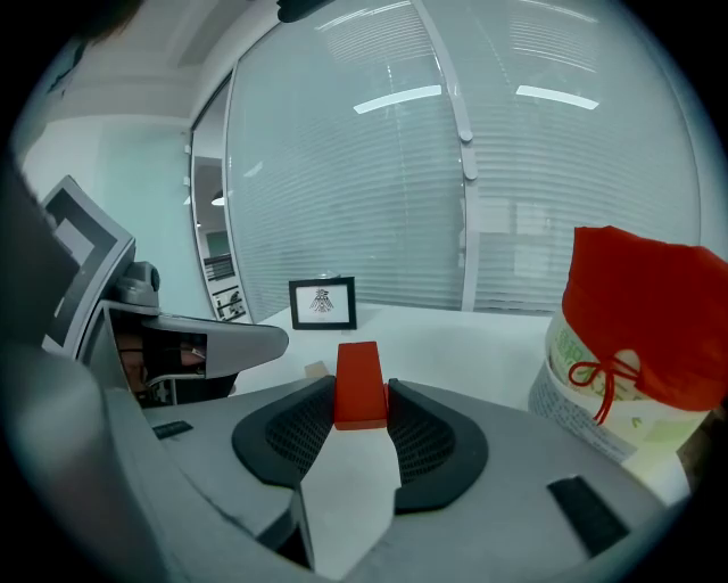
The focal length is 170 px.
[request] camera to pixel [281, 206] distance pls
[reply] 22.5 inches
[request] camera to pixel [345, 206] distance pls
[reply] 18.6 inches
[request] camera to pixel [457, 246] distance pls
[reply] 15.1 inches
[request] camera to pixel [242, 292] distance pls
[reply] 33.3 inches
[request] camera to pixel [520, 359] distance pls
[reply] 7.9 inches
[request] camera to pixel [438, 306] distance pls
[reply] 17.6 inches
